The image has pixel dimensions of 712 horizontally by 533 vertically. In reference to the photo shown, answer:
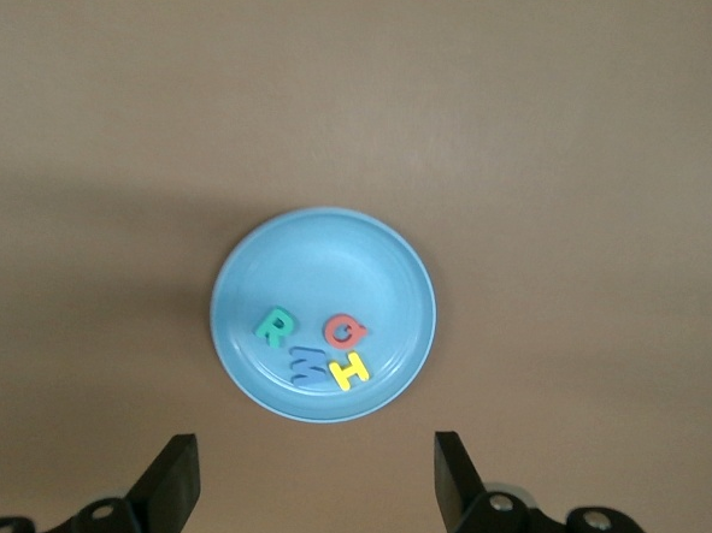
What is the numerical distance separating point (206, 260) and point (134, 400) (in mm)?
155

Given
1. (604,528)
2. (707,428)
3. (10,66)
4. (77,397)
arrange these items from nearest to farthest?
(604,528)
(10,66)
(77,397)
(707,428)

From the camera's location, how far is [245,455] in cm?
45.7

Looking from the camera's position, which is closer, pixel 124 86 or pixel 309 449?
pixel 124 86

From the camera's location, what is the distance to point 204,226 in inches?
16.14

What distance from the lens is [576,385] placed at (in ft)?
1.545

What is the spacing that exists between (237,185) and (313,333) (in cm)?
15.0

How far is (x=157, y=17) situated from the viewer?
0.374 meters

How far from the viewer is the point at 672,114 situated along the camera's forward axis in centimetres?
42.5

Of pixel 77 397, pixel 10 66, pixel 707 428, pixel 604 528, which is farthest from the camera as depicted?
pixel 707 428

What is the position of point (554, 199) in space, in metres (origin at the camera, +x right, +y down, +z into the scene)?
(0.182, -0.062, 0.431)

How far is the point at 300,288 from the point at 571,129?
0.282 meters

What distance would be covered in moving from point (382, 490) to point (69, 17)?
0.514m

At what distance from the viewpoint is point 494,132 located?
1.361 feet

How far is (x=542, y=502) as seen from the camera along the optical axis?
49.5 centimetres

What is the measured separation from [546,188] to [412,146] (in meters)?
0.130

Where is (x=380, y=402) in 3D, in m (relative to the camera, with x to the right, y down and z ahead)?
(0.022, 0.126, 0.430)

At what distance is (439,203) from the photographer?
16.67 inches

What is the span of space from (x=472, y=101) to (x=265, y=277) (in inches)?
9.41

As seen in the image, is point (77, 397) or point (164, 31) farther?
point (77, 397)

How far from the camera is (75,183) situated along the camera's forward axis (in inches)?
15.47

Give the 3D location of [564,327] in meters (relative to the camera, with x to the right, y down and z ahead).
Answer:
(0.204, 0.060, 0.457)

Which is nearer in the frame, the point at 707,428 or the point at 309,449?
the point at 309,449
